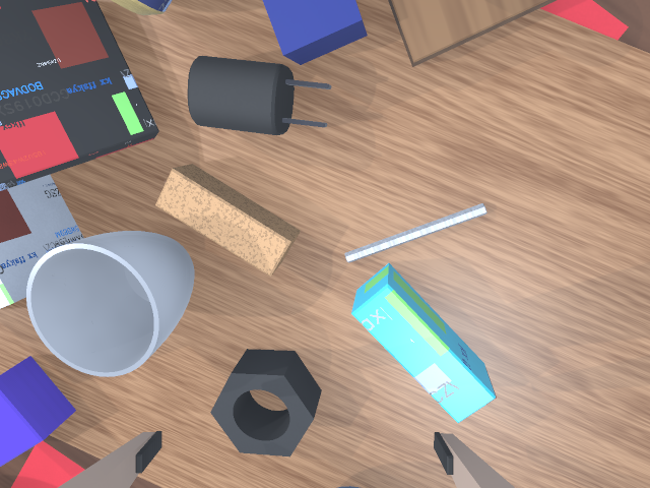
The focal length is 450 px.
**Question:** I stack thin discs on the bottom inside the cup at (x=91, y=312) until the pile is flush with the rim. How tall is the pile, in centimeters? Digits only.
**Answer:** 4.4

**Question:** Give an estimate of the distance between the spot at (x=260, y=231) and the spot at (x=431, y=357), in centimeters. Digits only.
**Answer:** 7.7

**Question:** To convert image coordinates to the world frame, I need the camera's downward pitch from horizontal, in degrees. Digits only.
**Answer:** 72

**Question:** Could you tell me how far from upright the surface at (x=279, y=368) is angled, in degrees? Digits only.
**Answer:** 0

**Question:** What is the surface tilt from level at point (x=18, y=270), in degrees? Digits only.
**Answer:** 90

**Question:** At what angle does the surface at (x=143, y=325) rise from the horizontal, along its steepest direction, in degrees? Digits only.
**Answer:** 76

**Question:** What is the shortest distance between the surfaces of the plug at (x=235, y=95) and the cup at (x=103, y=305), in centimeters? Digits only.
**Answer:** 4.6

